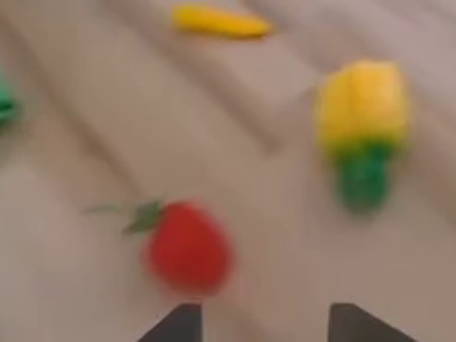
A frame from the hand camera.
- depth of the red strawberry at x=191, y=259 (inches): 11
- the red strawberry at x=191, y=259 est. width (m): 0.04
